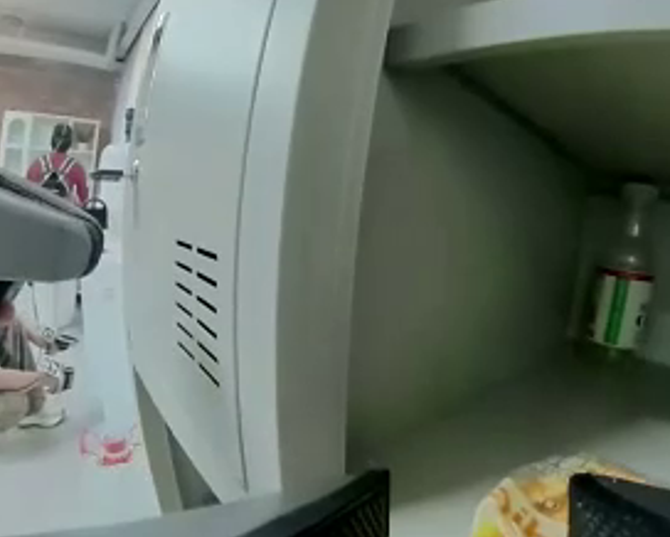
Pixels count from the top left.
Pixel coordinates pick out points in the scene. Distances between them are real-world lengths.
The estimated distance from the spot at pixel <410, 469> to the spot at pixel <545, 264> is 238 millimetres.
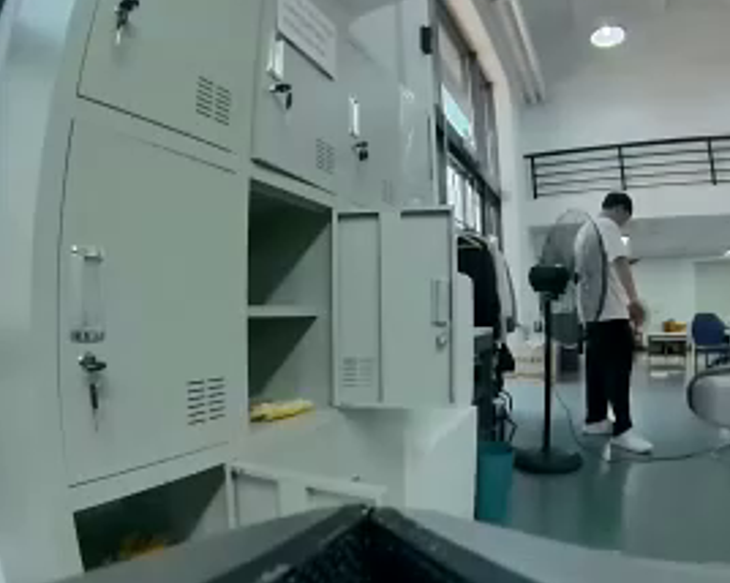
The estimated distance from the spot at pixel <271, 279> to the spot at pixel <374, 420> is 424 millimetres.
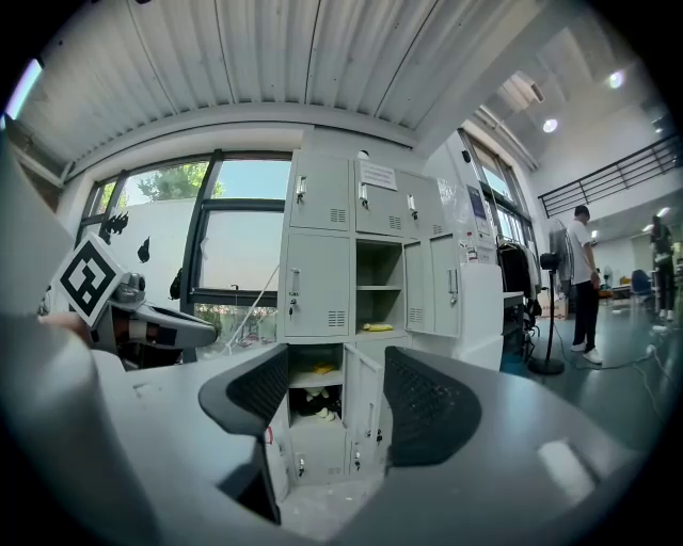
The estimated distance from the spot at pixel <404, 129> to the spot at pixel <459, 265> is 1760 millimetres.
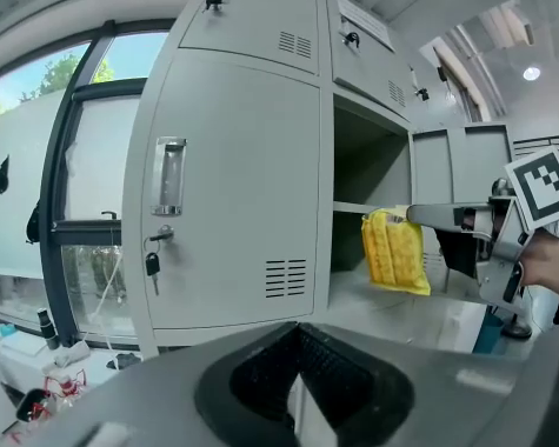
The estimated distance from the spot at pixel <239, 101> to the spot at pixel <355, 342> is 315 millimetres.
